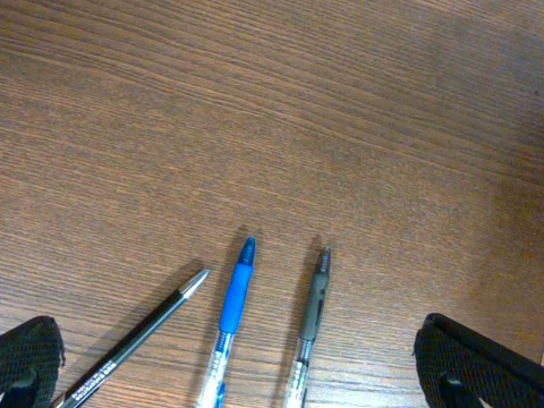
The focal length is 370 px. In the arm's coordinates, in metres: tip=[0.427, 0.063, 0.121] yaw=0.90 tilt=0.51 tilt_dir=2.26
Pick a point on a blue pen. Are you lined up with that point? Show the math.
Blue pen: at (214, 387)
Where the gripper would land: (218, 268)
Error right in the image ≈ -0.002 m
Error up in the image ≈ -0.069 m
Image right, in the arm's axes = (cos(yaw), sin(yaw)) = (cos(0.90), sin(0.90)) = (0.622, 0.783)
Image up, in the arm's axes = (-sin(yaw), cos(yaw)) = (-0.783, 0.622)
Move = error right × image right + error up × image up = -0.002 × (0.622, 0.783) + (-0.069) × (-0.783, 0.622) = (0.053, -0.044) m
Target = tip + move = (0.427, 0.063) + (0.053, -0.044) = (0.480, 0.019) m
Length of the move = √(0.053² + (-0.044)²) = 0.069 m
Lined up (within 0.02 m)? 0.069 ≥ 0.02, so no
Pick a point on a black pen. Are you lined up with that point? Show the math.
Black pen: at (83, 389)
Where the gripper would land: (218, 268)
Error right in the image ≈ -0.076 m
Error up in the image ≈ -0.067 m
Image right, in the arm's axes = (cos(yaw), sin(yaw)) = (cos(0.90), sin(0.90)) = (0.622, 0.783)
Image up, in the arm's axes = (-sin(yaw), cos(yaw)) = (-0.783, 0.622)
Move = error right × image right + error up × image up = -0.076 × (0.622, 0.783) + (-0.067) × (-0.783, 0.622) = (0.005, -0.101) m
Target = tip + move = (0.427, 0.063) + (0.005, -0.101) = (0.432, -0.038) m
Length of the move = √(0.005² + (-0.101)²) = 0.101 m
Lined up (within 0.02 m)? 0.101 ≥ 0.02, so no
